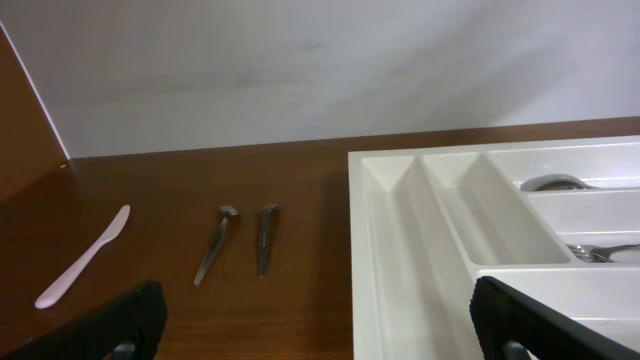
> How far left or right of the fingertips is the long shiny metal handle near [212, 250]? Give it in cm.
12.3 left
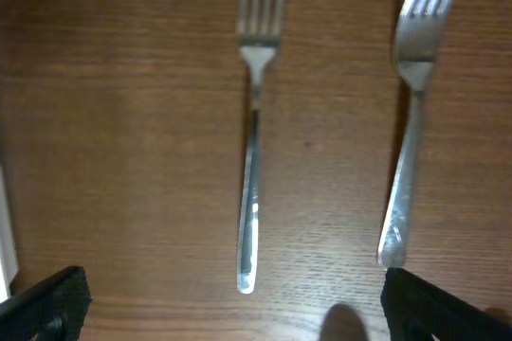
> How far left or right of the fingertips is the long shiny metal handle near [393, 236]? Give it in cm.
10.9 right
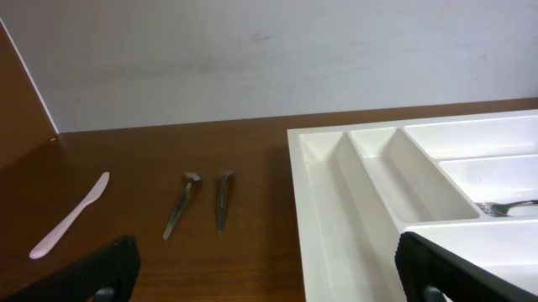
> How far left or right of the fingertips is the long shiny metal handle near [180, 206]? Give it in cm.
12.5 left
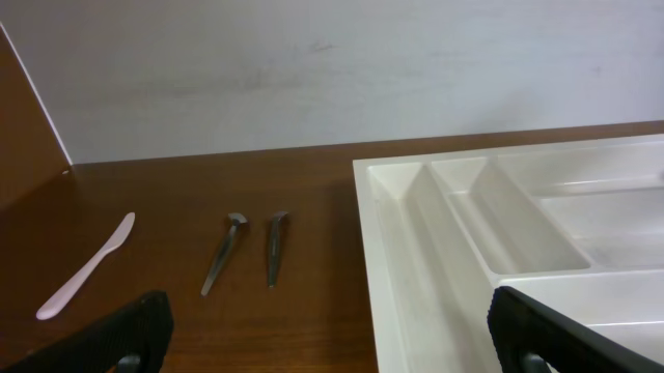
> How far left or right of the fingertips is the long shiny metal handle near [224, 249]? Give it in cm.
12.5 left
